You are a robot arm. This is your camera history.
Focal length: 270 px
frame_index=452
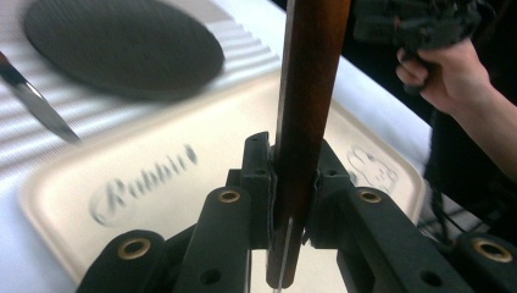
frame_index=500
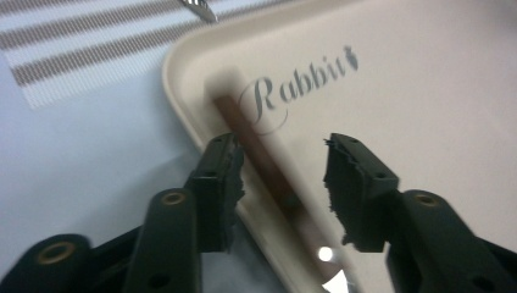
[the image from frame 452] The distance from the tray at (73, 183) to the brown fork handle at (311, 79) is 20.3 centimetres.
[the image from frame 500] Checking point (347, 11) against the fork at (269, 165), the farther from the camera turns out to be point (347, 11).
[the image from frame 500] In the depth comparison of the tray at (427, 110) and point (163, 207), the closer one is point (163, 207).
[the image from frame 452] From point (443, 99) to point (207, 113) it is 30.3 centimetres.
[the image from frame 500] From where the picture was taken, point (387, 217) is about 7.5 centimetres away.
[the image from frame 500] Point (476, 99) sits 19.9 centimetres from the camera.
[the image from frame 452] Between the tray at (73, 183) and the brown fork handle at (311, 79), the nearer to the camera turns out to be the brown fork handle.
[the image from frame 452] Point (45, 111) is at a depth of 22.4 centimetres.
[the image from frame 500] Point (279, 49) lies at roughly 16.9 centimetres from the camera.
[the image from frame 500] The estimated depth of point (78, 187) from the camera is 11.2 centimetres.
